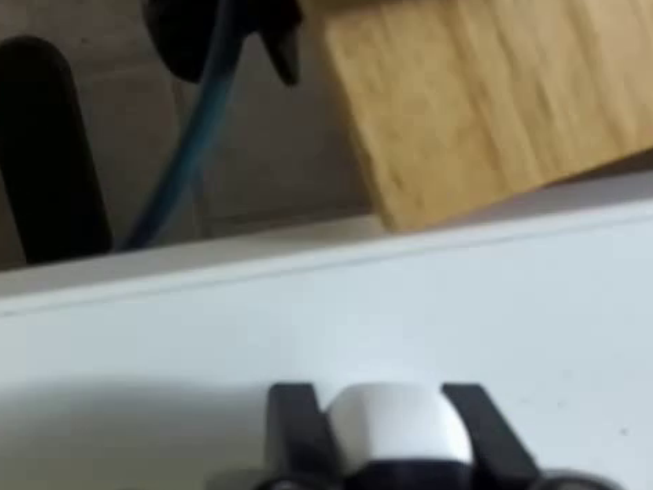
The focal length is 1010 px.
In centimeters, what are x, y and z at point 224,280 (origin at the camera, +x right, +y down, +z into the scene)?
(-1.8, 0.6, 17.4)

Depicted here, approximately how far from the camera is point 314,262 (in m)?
0.17

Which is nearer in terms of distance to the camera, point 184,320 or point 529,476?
point 529,476

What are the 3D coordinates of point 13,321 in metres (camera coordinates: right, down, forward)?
(-0.056, 0.013, 0.175)

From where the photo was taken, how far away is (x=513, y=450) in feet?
0.47

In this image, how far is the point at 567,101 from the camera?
0.539 ft

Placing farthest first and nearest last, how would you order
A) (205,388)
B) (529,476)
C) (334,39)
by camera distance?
(205,388)
(334,39)
(529,476)

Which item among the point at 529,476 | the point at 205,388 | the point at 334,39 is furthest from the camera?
the point at 205,388

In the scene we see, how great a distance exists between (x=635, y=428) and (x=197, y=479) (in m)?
0.08

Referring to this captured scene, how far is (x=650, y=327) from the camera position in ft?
0.60

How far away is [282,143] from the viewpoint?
0.89m

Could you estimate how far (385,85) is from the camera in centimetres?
16.1

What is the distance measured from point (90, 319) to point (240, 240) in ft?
0.10

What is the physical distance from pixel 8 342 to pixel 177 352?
3.1 centimetres

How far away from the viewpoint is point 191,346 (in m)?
0.18

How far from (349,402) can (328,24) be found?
57 mm

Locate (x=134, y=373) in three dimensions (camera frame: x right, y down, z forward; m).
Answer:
(-0.035, 0.023, 0.180)

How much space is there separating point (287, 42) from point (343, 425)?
0.282 ft

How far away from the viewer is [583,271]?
6.98 inches

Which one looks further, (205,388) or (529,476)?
(205,388)

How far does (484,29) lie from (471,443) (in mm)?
61

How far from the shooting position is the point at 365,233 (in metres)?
0.18
